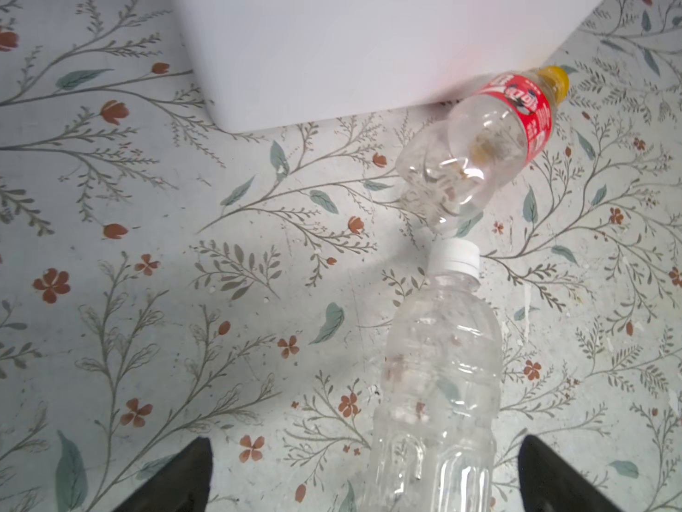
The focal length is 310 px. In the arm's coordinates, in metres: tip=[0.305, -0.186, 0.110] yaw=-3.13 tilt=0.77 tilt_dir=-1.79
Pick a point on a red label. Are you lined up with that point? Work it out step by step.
Red label: at (509, 87)
Where the gripper would land if it went straight down: (325, 417)
Offset right in the picture ≈ 0.106 m
Offset up in the picture ≈ 0.187 m
Picture right, in the arm's axes = (cos(yaw), sin(yaw)) = (cos(-3.13), sin(-3.13)) = (-1.000, -0.012)
Picture up, in the arm's axes = (-sin(yaw), cos(yaw)) = (0.012, -1.000)
Move = offset right × picture right + offset up × picture up = 0.106 × (-1.000, -0.012) + 0.187 × (0.012, -1.000) = (-0.104, -0.188) m
Target = tip + move = (0.305, -0.186) + (-0.104, -0.188) = (0.201, -0.374) m
Length of the move = √((-0.104)² + (-0.188)²) = 0.215 m
Lined up (within 0.02 m)? 0.215 ≥ 0.02, so no
